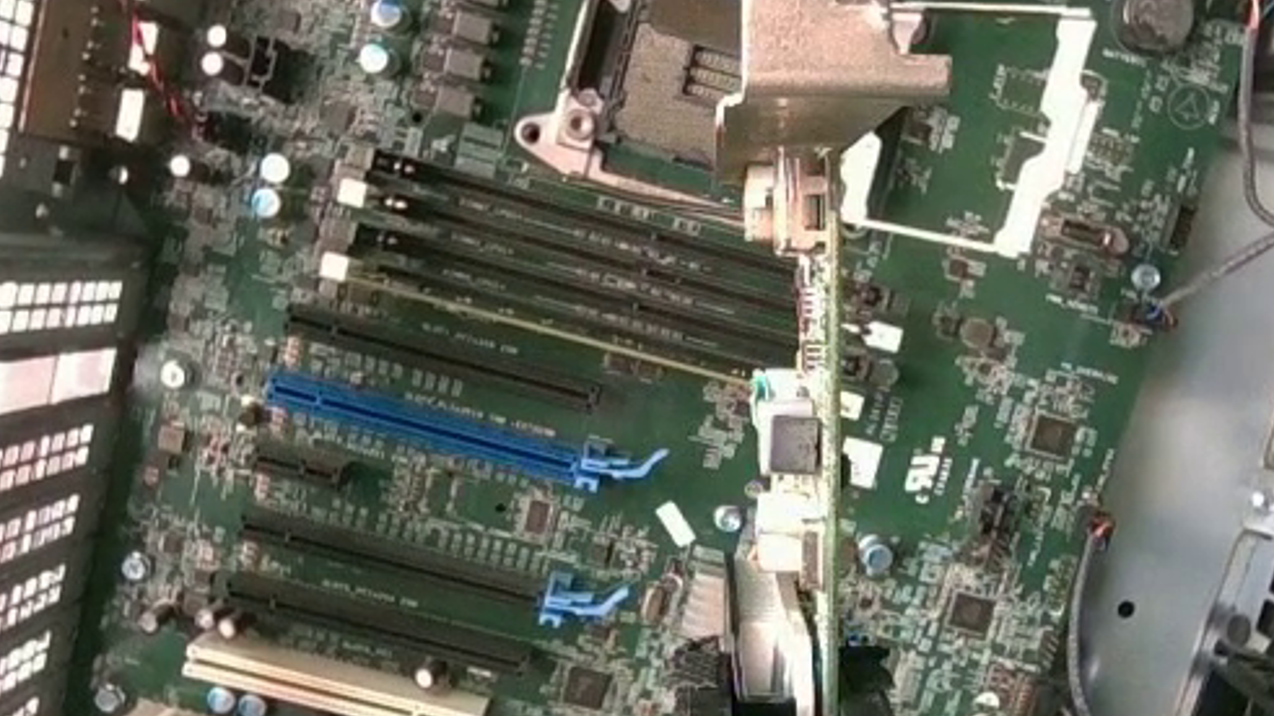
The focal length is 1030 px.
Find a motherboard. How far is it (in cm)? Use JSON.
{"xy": [520, 377], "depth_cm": 29.5}
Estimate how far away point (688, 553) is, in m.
0.30
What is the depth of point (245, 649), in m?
0.29
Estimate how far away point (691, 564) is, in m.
0.30
